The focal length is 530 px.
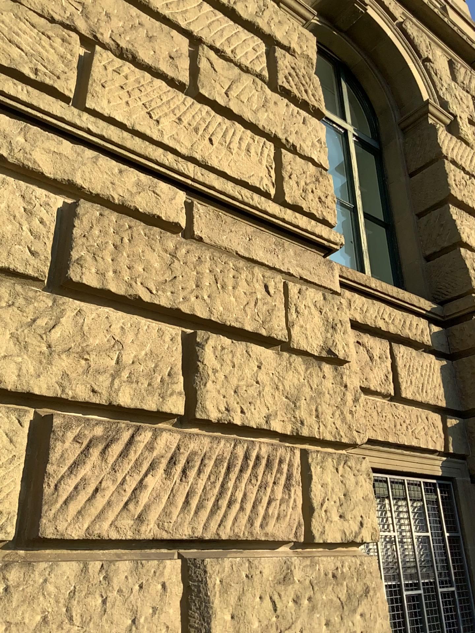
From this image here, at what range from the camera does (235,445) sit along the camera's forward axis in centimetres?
241

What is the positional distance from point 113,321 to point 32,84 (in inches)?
48.4

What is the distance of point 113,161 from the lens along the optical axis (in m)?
2.63

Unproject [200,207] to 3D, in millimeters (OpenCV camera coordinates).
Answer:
(-202, -571, 2941)

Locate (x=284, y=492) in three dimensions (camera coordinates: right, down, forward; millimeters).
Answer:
(226, 856, 2473)

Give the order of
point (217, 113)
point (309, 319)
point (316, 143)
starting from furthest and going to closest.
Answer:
point (316, 143) > point (217, 113) > point (309, 319)

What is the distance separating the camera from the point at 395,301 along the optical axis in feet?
14.0

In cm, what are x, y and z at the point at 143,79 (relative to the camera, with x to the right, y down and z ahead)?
(-53, -131, 300)

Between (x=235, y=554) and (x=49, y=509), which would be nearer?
(x=49, y=509)

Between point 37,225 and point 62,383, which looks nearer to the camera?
point 62,383

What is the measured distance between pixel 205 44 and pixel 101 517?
2960 millimetres

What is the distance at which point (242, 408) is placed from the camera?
2541mm

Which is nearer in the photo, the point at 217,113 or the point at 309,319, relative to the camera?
the point at 309,319

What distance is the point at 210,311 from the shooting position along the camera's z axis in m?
2.65

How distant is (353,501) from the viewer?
2736 millimetres

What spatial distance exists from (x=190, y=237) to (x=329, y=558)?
1.73 meters

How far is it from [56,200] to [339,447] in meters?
2.02

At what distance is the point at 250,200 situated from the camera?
10.5 feet

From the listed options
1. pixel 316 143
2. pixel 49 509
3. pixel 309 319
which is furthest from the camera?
pixel 316 143

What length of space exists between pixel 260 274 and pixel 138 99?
118 cm

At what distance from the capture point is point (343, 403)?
10.2 ft

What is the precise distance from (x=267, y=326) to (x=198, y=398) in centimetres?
65

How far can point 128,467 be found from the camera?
2043mm
